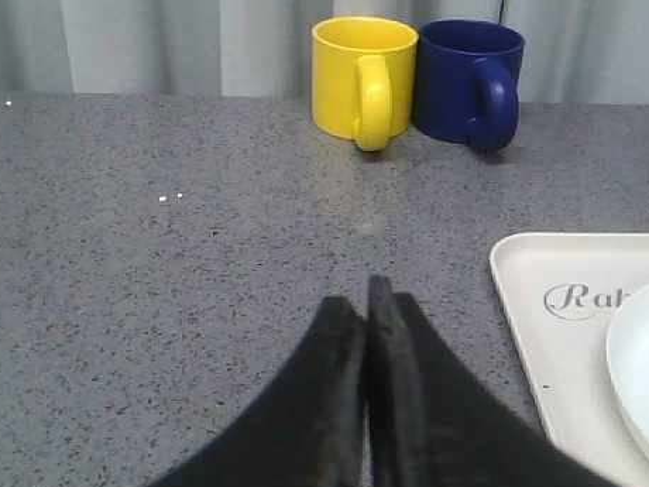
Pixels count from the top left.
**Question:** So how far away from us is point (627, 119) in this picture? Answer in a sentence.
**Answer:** The distance from the camera to point (627, 119) is 62.8cm.

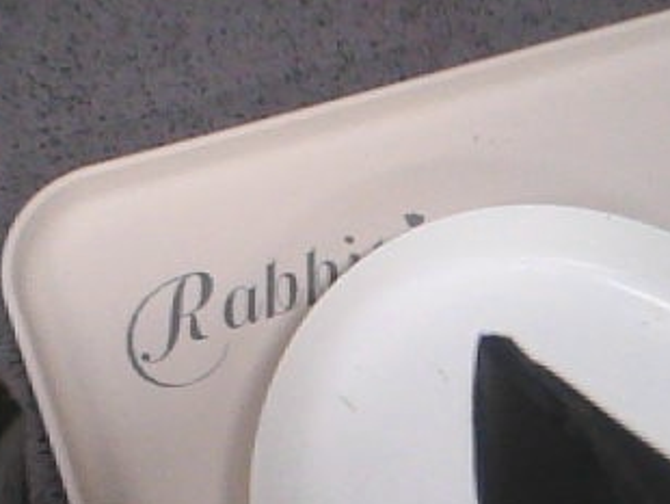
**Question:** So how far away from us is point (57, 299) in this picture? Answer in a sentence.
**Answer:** The distance from the camera to point (57, 299) is 30.2cm.

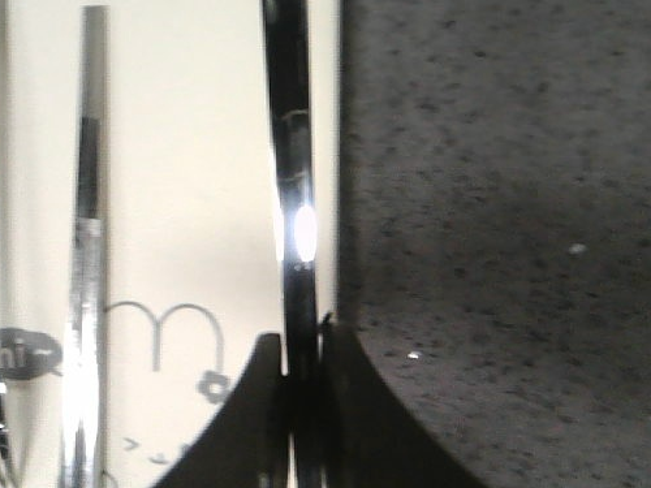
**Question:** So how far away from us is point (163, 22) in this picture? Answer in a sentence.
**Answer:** The distance from the camera to point (163, 22) is 21.8cm.

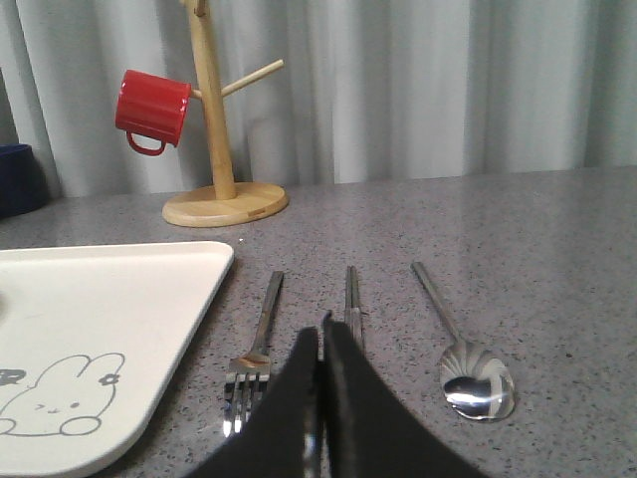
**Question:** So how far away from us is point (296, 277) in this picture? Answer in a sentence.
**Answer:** The distance from the camera to point (296, 277) is 40.3cm.

